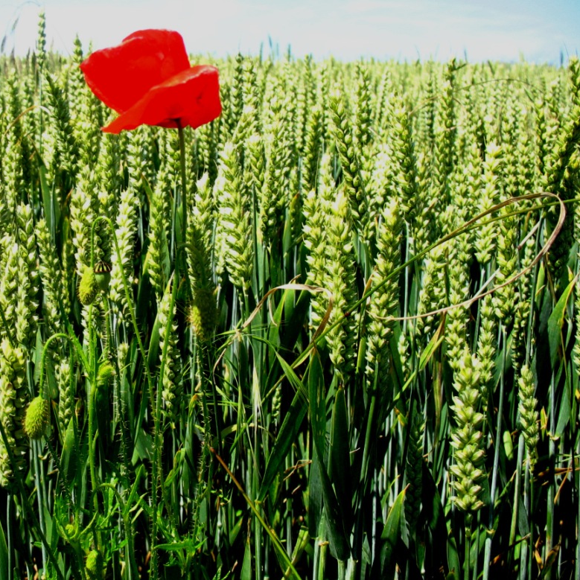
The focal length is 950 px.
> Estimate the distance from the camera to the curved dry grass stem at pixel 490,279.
About 39.6cm
